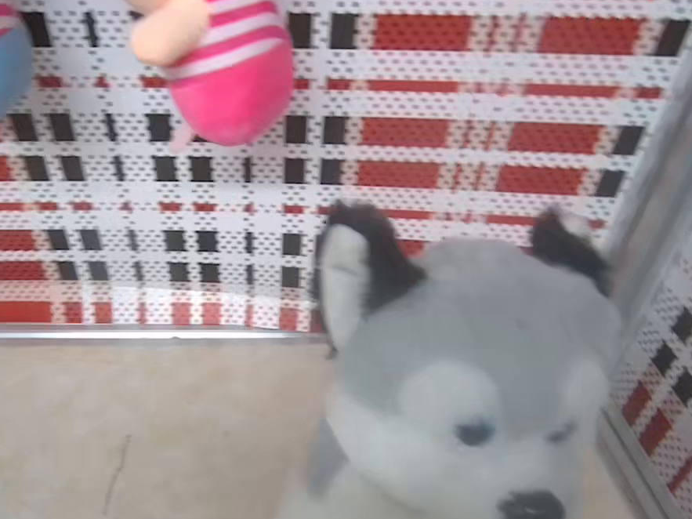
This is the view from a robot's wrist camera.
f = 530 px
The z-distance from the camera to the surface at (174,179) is 45 centimeters.
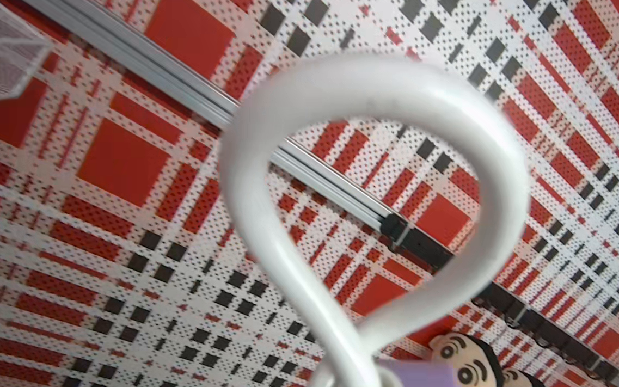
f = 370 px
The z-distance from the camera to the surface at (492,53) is 44 centimeters.
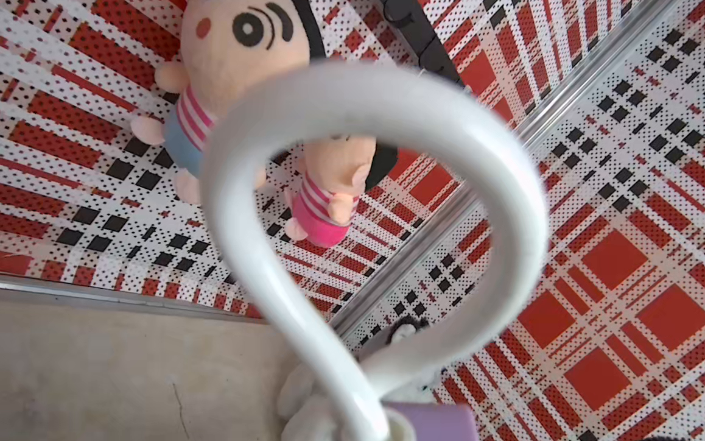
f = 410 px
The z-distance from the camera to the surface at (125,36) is 38 centimeters.
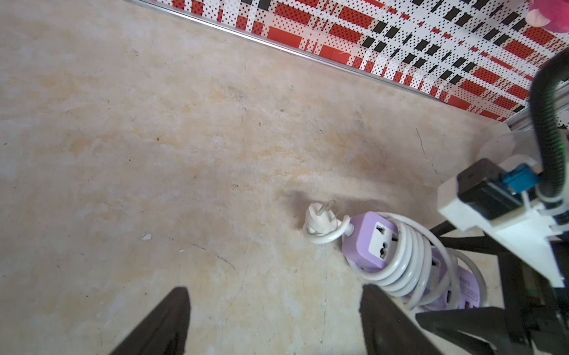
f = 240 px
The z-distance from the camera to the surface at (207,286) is 23 centimeters.
